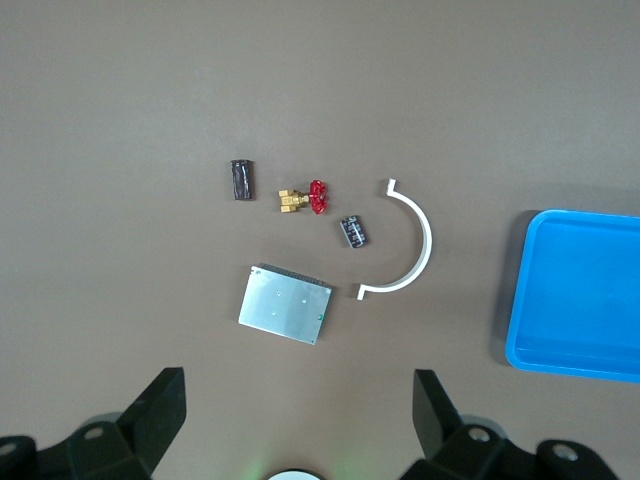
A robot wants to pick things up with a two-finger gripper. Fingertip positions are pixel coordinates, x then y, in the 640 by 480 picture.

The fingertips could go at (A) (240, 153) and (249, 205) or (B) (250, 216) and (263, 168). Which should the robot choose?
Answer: A

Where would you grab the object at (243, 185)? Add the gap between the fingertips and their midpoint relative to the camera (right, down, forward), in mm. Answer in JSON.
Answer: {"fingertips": [[229, 180], [257, 178]], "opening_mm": 45, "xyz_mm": [-127, -103, 619]}

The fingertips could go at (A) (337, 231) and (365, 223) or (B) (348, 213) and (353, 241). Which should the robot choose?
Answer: A

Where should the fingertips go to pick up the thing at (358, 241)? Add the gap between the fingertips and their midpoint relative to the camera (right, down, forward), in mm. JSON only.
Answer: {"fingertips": [[340, 237], [366, 224]], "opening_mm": 46, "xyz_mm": [48, -21, 625]}

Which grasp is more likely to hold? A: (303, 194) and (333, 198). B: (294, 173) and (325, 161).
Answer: A

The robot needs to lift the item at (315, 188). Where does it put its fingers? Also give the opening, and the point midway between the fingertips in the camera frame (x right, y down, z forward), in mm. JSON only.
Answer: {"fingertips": [[304, 197], [331, 196]], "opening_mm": 42, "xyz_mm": [-8, -74, 610]}

